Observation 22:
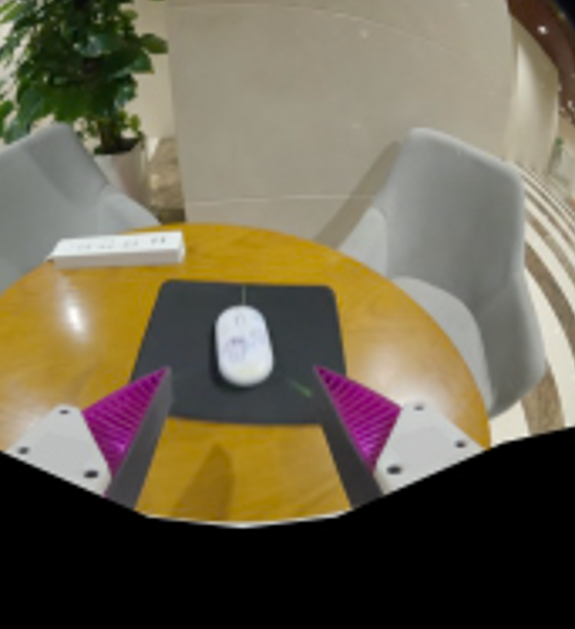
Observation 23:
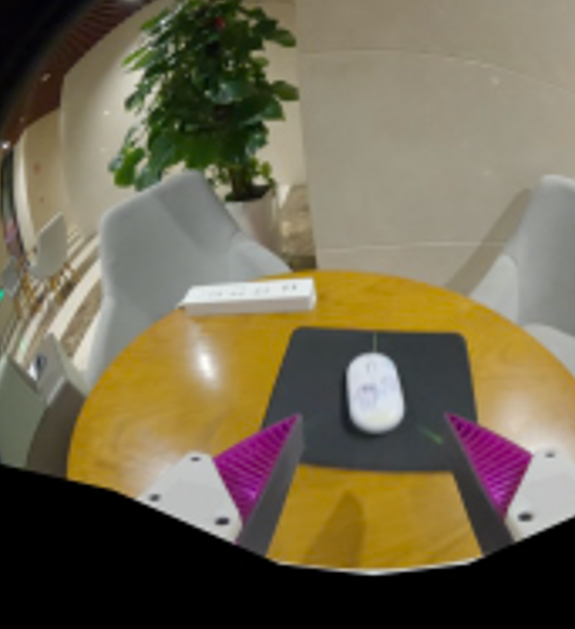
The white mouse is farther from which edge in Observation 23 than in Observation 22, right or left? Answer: left
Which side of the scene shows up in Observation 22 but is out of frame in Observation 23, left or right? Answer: right
